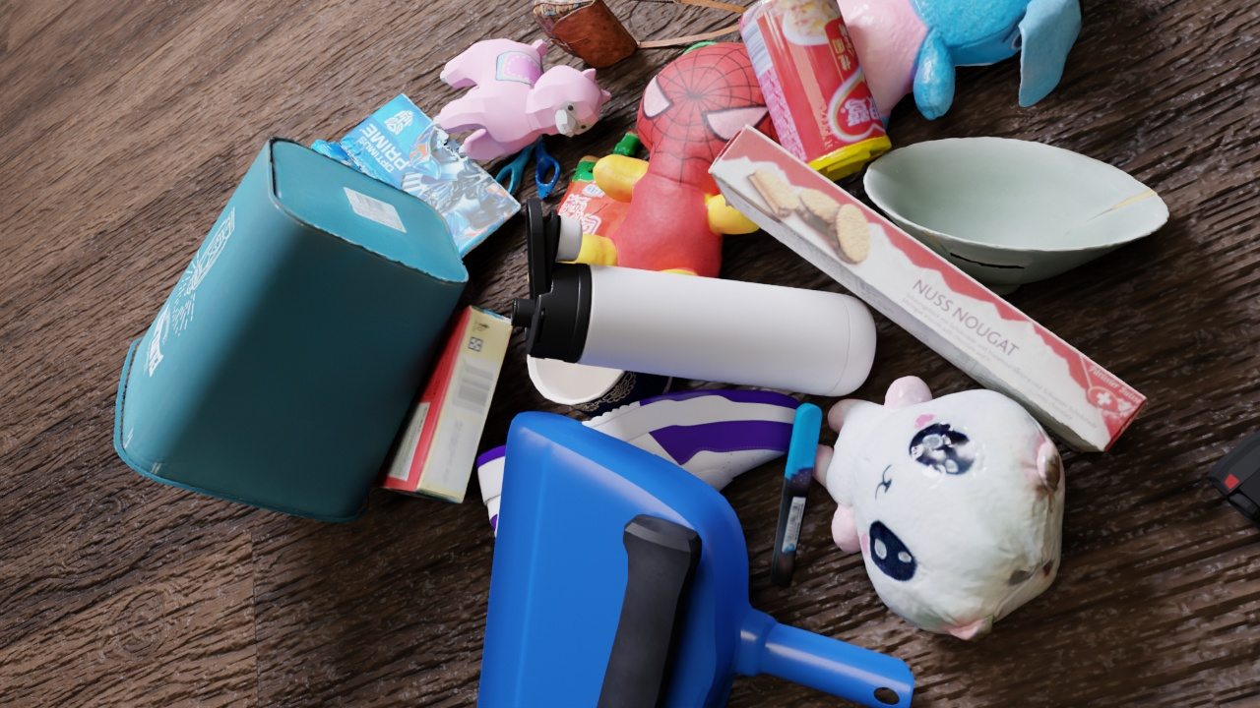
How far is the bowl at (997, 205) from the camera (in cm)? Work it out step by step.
Opposite edges: (885, 154), (1141, 238)
Actual size across the line of sight ≈ 16.9 cm
Size in pixels = √((1141 − 885)² + (238 − 154)²) = 269 px
Focal length ≈ 900 px
Distance from the camera = focal length × actual size / size in pixels = 900 × 16.9 / 269 = 56.5 cm
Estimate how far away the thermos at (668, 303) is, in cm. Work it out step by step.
Opposite edges: (527, 271), (868, 377)
Actual size across the line of sight ≈ 22.8 cm
Size in pixels = √((868 − 527)² + (377 − 271)²) = 357 px
Distance from the camera = focal length × actual size / size in pixels = 900 × 22.8 / 357 = 57.5 cm
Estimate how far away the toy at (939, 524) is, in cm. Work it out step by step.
Opposite edges: (922, 380), (922, 630)
Actual size across the line of sight ≈ 14.8 cm
Size in pixels = 630 − 380 = 250 px
Distance from the camera = focal length × actual size / size in pixels = 900 × 14.8 / 250 = 53.3 cm
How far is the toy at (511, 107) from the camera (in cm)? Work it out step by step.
Opposite edges: (434, 120), (595, 70)
Actual size across the line of sight ≈ 15.1 cm
Size in pixels = √((595 − 434)² + (120 − 70)²) = 169 px
Distance from the camera = focal length × actual size / size in pixels = 900 × 15.1 / 169 = 80.4 cm
